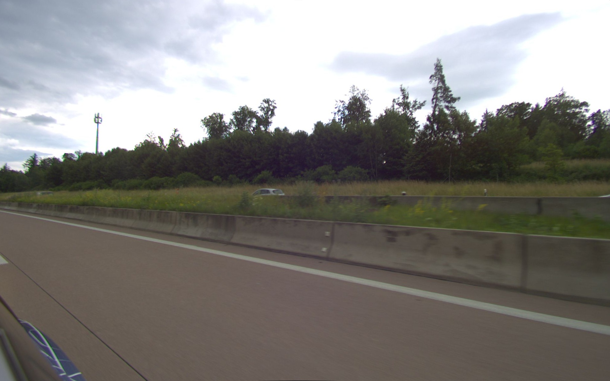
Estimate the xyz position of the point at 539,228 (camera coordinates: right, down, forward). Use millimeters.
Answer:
(4253, 673, 5621)

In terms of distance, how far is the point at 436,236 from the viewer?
18.1 feet

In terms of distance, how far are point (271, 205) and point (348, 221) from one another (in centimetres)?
383

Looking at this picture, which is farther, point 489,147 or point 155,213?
point 489,147

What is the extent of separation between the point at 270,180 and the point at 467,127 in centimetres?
2900

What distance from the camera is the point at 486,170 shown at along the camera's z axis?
36772 millimetres

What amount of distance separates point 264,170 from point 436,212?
57.1 metres

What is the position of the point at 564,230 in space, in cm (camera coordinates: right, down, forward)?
(435, 66, 522)

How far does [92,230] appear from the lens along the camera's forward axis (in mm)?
13774

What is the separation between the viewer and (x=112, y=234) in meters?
11.9

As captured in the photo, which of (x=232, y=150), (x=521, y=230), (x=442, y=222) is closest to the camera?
(x=521, y=230)

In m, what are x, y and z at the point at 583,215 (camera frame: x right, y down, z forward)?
(5.29, 0.47, 5.92)

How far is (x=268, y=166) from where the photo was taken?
5916 centimetres

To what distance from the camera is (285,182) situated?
57.9 metres

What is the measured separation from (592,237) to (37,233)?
16576 mm

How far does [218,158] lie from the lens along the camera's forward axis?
66.4m

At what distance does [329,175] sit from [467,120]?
61.3 feet

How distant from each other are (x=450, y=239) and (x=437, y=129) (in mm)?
37797

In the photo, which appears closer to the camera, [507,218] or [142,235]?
[507,218]

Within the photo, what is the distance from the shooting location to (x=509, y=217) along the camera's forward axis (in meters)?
6.37

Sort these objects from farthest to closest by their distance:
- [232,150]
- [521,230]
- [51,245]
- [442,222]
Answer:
[232,150]
[51,245]
[442,222]
[521,230]

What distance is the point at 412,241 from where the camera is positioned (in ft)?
19.0

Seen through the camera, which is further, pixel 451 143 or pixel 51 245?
pixel 451 143
